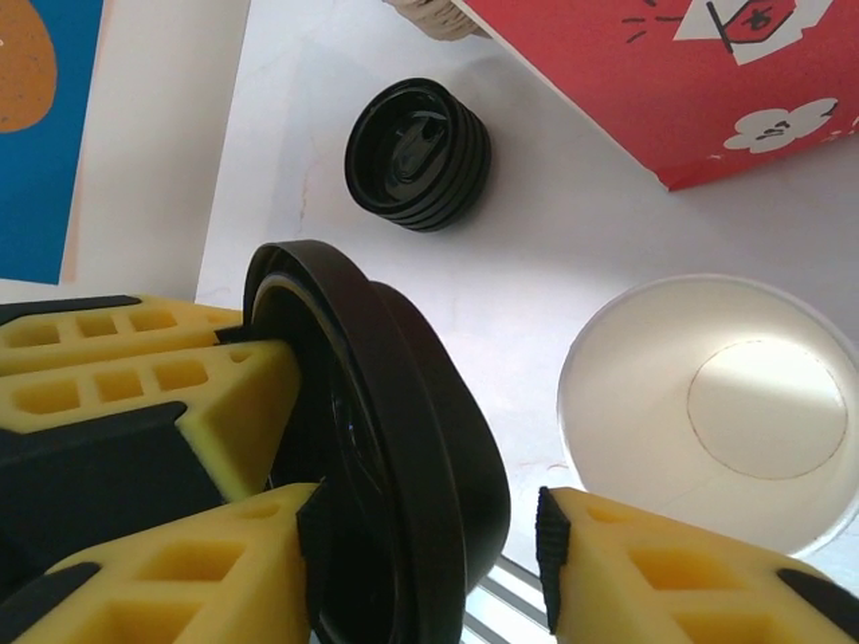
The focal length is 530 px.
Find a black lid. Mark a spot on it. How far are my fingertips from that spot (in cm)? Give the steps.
Where the fingertips would meet: pixel (434, 510), depth: about 9.4 cm
Black lid: pixel (419, 150), depth: about 34.5 cm
Ahead = object depth - fingertip depth = 34.5 - 9.4 = 25.1 cm
Right of the fingertips: about -0.6 cm
Down from the fingertips: about -14.6 cm
Straight-line distance = sqrt(ahead^2 + right^2 + down^2) = sqrt(25.1^2 + (-0.6)^2 + (-14.6)^2) = 29.0 cm
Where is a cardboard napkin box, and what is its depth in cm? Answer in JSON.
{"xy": [117, 86], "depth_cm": 61.4}
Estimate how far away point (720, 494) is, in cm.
21.8
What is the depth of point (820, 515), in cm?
14.7
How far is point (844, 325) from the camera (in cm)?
21.9
